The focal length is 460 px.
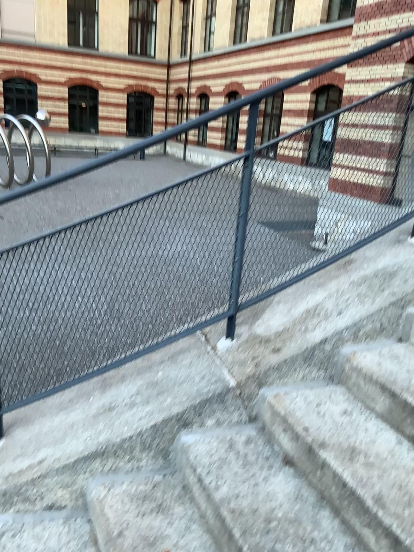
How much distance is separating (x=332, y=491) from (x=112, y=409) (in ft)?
2.85

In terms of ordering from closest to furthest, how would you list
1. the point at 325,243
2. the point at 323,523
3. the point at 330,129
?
1. the point at 323,523
2. the point at 330,129
3. the point at 325,243

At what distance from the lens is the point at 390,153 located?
2.01 m

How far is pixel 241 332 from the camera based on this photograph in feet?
6.62

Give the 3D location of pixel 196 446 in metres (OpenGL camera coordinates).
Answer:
(-0.04, -0.65, -1.68)

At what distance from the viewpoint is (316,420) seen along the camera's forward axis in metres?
1.61

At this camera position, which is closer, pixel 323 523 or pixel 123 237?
pixel 323 523

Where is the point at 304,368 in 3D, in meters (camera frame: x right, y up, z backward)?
(0.39, -0.39, -1.80)

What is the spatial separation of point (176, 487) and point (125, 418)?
31 cm

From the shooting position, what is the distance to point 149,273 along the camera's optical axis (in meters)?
1.79

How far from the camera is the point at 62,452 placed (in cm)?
164

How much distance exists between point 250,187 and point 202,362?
2.41ft

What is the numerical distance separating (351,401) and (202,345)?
66 centimetres

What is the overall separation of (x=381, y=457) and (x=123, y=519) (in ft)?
2.84

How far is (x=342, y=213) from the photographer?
1994 mm

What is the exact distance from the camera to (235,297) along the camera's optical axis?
1.96m

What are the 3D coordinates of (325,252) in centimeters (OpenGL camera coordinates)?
(53, 8, -205)

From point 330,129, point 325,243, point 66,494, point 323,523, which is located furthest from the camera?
point 325,243

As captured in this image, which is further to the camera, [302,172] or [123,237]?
[302,172]

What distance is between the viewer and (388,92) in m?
1.89

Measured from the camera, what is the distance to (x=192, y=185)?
5.68 feet

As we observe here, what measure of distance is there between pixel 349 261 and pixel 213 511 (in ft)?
4.30
